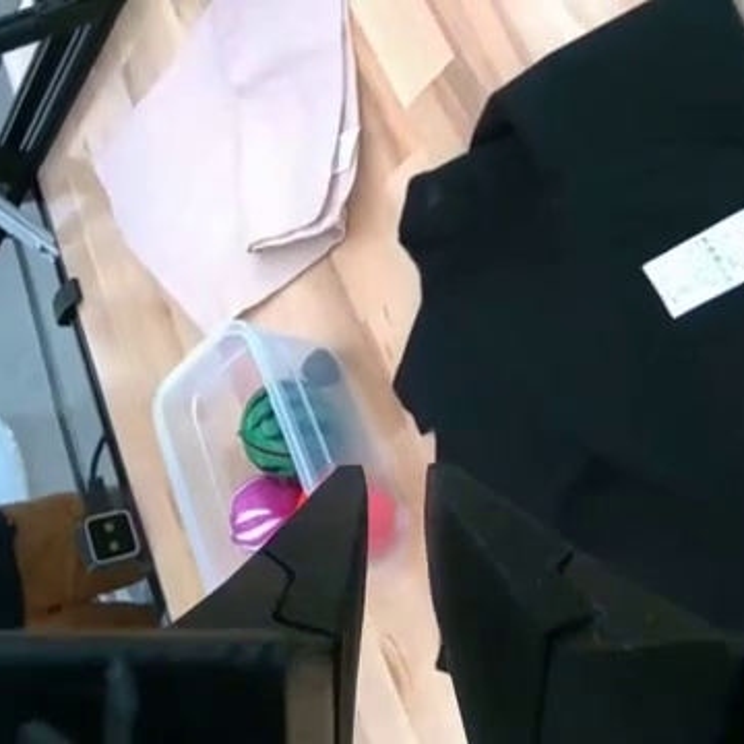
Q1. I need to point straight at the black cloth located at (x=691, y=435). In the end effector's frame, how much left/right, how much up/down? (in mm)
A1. To center the black cloth located at (x=691, y=435) on the tool axis, the gripper moves 138 millimetres right and 68 millimetres down.

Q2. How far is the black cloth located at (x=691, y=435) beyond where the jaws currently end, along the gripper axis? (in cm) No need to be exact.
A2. In the pointing direction, the distance still to close between the jaws and the black cloth located at (x=691, y=435) is 16 centimetres.

